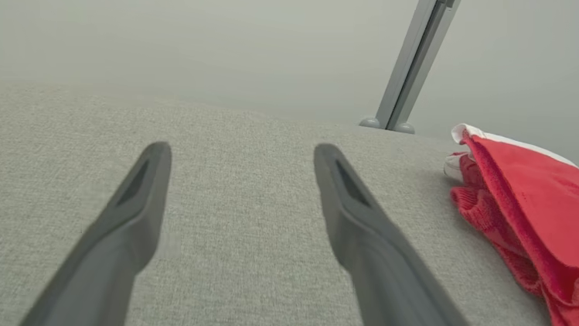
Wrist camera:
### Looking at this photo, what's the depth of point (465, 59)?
The camera is 716 mm from point (465, 59).

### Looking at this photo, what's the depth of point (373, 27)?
The camera is 672 mm from point (373, 27).

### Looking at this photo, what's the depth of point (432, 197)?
The camera is 344 mm from point (432, 197).

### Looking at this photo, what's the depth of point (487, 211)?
The camera is 298 mm from point (487, 211).

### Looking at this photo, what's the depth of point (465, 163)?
The camera is 327 mm from point (465, 163).

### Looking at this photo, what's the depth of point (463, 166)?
The camera is 329 mm from point (463, 166).

